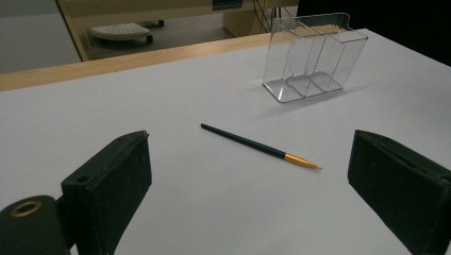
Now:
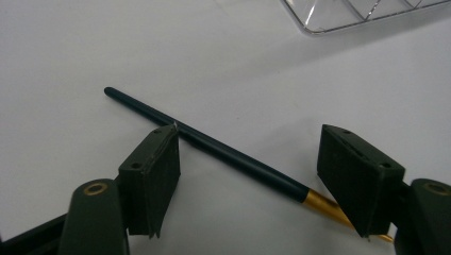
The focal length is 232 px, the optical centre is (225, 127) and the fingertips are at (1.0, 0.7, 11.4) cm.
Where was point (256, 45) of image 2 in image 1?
[258, 108]
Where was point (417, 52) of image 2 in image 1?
[328, 109]
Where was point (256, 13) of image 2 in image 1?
[257, 95]
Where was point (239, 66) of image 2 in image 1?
[252, 116]
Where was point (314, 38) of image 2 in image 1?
[283, 105]
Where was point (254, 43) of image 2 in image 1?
[257, 107]
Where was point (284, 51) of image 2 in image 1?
[270, 110]
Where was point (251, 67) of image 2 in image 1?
[257, 116]
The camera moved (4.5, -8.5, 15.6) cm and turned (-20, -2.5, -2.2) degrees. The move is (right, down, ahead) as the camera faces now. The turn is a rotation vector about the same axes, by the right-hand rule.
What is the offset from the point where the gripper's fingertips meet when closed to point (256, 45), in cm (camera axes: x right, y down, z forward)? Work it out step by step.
Same point in image 1: (258, 108)
Lens distortion: small
With the camera's turn undone = (258, 108) rotated by (20, 2.5, 2.2) degrees = (275, 22)
Parallax in y = 22 - 45 = -23 px
Pixels from centre = 22 - 127 = -105 px
Depth = (focal length * move down - pixels from centre * move ahead) / parallax = (232 * (-8.5) - (-105) * 15.6) / (-23) = (-1972 - (-1638)) / (-23) = -334 / (-23) = 14.5 cm
Right of the camera = (x - centre x) * depth / focal length = (256 - 225) * 14.5 / 232 = 1.9 cm
Down from the camera = (y - centre y) * depth / focal length = (45 - 127) * 14.5 / 232 = -5.1 cm
Offset = (right, down, depth) - fingertips = (1.9, -5.1, 14.5) - (1.0, 0.7, 11.4) = (0.9, -5.8, 3.1) cm
Between the fingers? no
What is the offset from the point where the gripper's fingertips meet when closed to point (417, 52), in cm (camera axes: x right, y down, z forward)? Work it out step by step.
Same point in image 1: (328, 109)
Lens distortion: small
With the camera's turn undone = (328, 109) rotated by (20, 2.5, 2.2) degrees = (353, 25)
Parallax in x = 353 - 417 = -64 px
Pixels from centre = 353 - 225 = 128 px
Depth = (focal length * move right - pixels from centre * move ahead) / parallax = (232 * 4.5 - 128 * 15.6) / (-64) = (1044 - 1996.8) / (-64) = -952.8 / (-64) = 14.9 cm
Right of the camera ≈ 12.5 cm
Down from the camera ≈ -4.9 cm
Offset = (right, down, depth) - fingertips = (12.5, -4.9, 14.9) - (1.0, 0.7, 11.4) = (11.5, -5.6, 3.5) cm
Between the fingers? no
